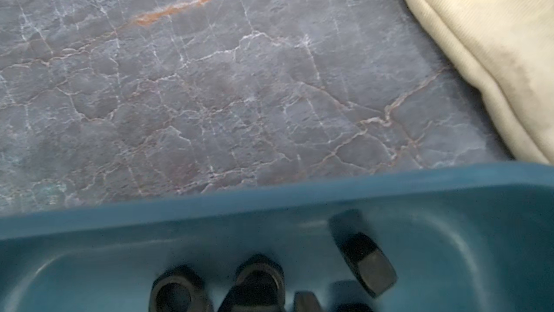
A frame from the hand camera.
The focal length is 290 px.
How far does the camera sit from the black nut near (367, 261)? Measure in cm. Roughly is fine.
11 centimeters.

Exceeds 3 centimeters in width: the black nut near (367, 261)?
Nope.

